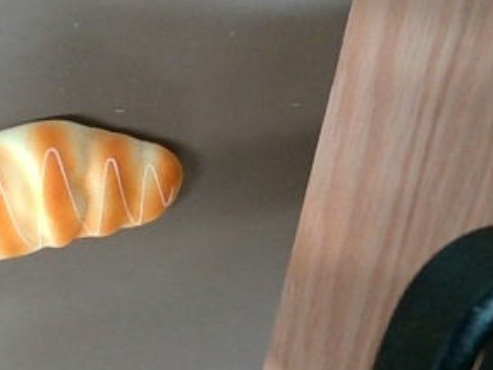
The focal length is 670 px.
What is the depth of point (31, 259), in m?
0.356
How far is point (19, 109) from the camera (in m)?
0.324
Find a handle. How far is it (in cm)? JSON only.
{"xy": [440, 339], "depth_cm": 9.9}
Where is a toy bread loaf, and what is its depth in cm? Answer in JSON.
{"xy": [40, 190], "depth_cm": 30.4}
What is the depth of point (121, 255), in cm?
37.0
